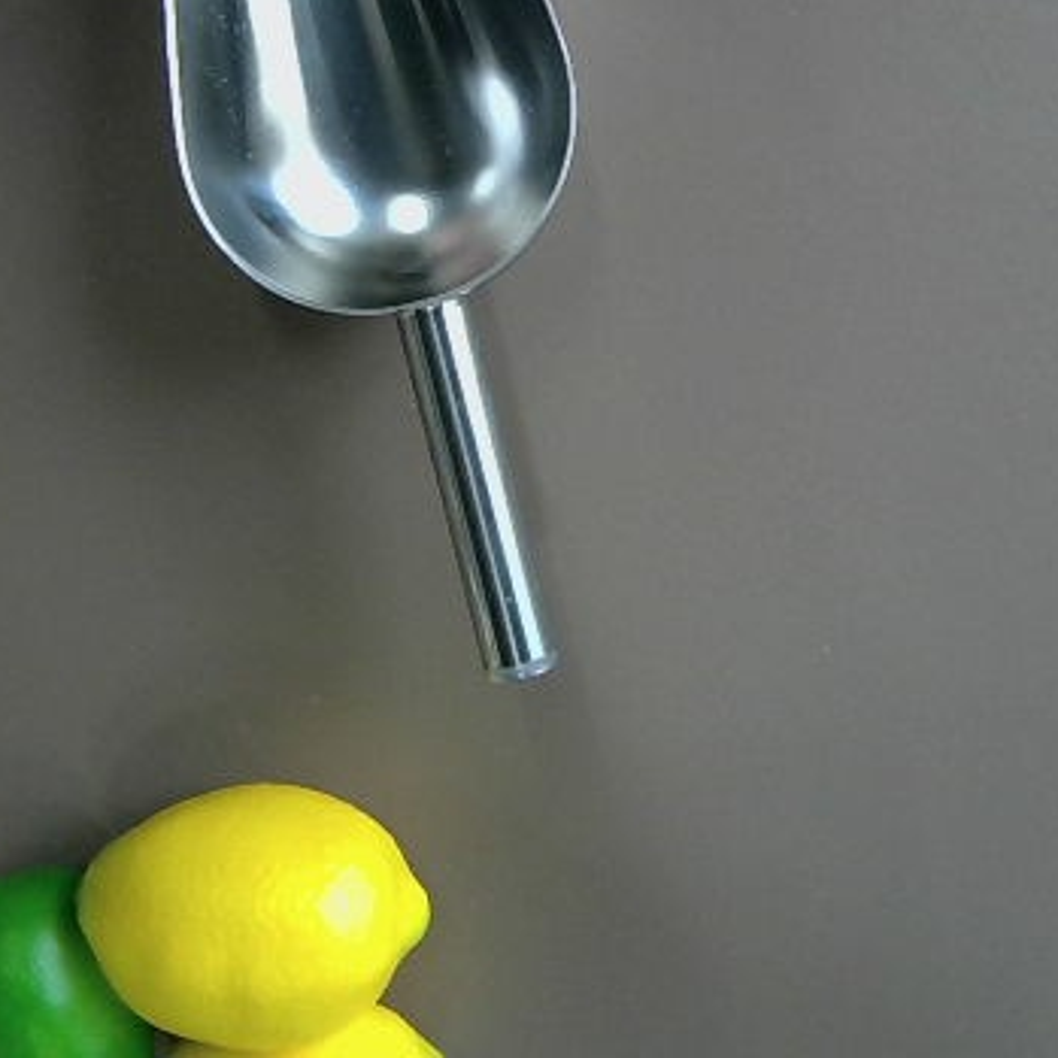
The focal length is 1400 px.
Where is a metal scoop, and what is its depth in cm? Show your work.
Position in the image: (368, 56)
Edge pixels: (208, 229), (552, 197)
Size in pixels = √((552 − 208)² + (229 − 197)²) = 345 px
Actual size ≈ 8.3 cm
Depth = focal length × actual size / size in pixels = 1400 × 8.3 / 345 = 33.7 cm
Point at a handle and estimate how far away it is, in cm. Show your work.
Position in the image: (441, 347)
Edge pixels: (430, 308), (524, 678)
Size in pixels = √((524 − 430)² + (678 − 308)²) = 382 px
Actual size ≈ 9.3 cm
Depth = focal length × actual size / size in pixels = 1400 × 9.3 / 382 = 34.1 cm
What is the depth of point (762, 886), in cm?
41.8
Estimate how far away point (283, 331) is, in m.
0.387
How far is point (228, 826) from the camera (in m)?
0.370
